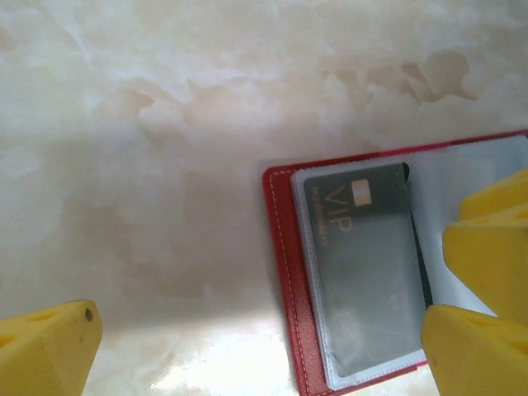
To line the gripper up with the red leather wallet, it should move 0.9 inches to the right and 2.4 inches down.
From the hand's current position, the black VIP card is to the right.
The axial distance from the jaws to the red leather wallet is 0.9 inches.
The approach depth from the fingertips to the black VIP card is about 1.6 inches.
